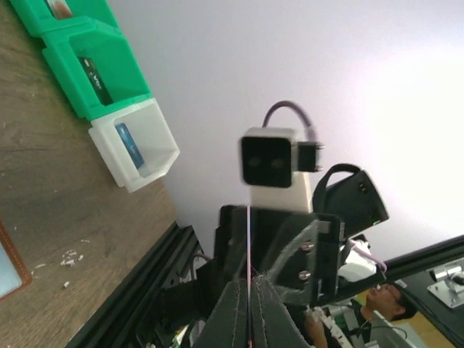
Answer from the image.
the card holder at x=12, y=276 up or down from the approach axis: down
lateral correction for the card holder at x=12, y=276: left
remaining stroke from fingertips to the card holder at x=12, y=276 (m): 0.107
